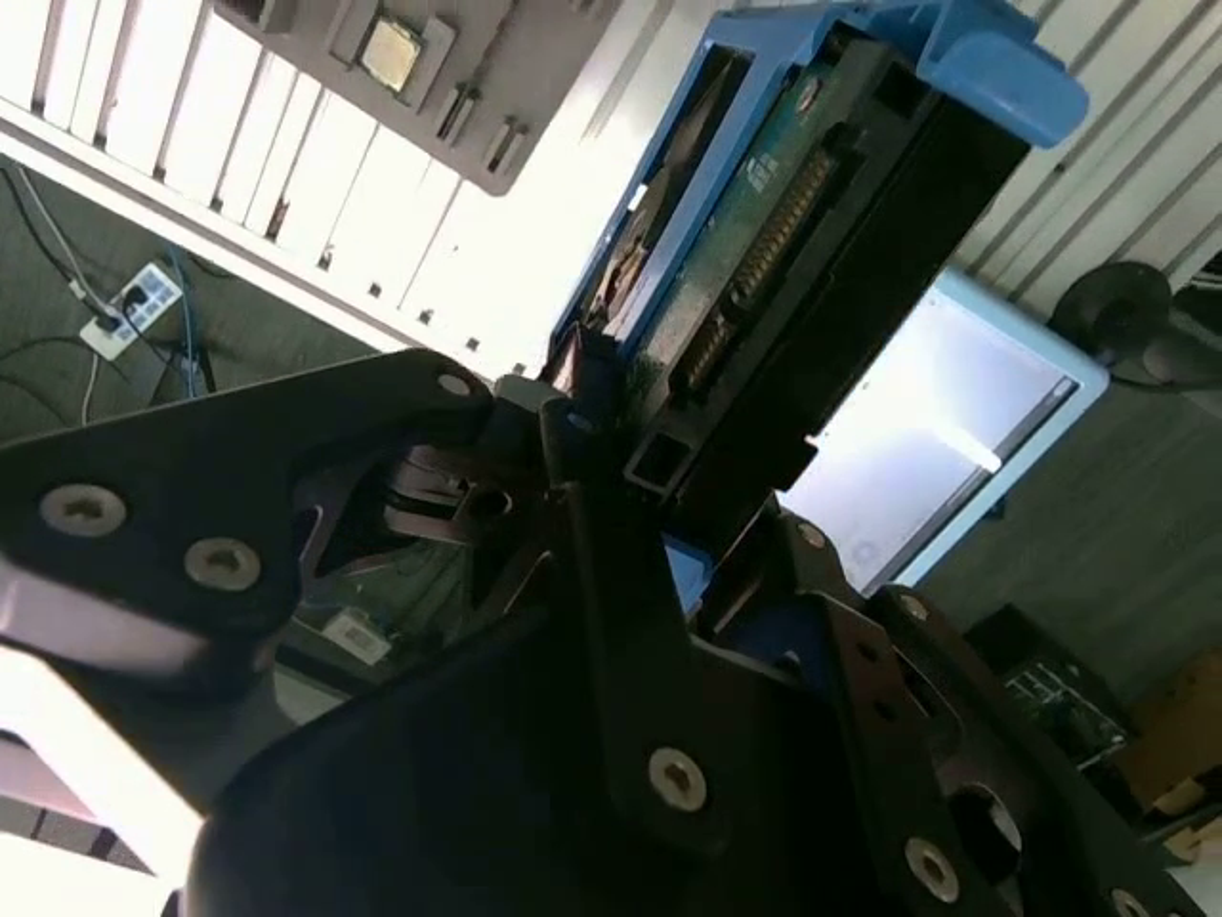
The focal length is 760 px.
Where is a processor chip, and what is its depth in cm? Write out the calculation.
Position in the image: (392, 48)
Endpoints: (366, 42), (412, 65)
Apparent size = sqrt((412 - 366)**2 + (65 - 42)**2) = 51 px
Physical size ~ 3.2 cm
Distance from the camera = focal length * physical size / apparent size = 760 * 3.2 / 51 = 47.7 cm
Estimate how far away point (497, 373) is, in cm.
58.6
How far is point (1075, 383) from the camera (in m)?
0.55
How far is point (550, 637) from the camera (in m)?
0.08
